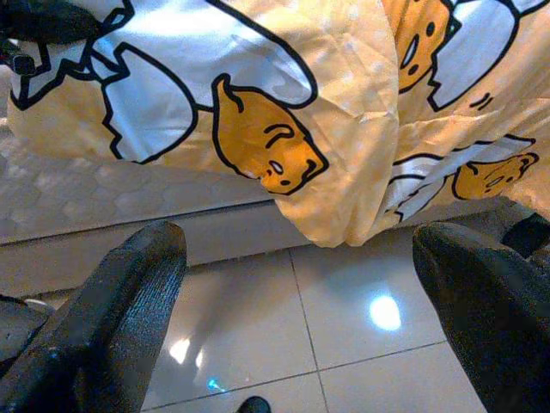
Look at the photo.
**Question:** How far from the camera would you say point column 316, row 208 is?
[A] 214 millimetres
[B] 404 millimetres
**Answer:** [B]

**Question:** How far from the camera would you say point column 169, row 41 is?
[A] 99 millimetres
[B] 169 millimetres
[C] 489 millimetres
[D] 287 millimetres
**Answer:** [D]

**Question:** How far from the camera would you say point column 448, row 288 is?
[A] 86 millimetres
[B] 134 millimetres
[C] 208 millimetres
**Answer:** [A]

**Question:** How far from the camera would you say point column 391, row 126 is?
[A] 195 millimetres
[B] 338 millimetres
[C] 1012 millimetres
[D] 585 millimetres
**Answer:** [B]

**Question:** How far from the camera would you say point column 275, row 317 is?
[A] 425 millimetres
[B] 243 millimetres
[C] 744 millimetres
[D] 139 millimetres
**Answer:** [C]

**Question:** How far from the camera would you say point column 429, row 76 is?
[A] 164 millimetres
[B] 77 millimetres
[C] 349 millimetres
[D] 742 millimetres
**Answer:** [C]

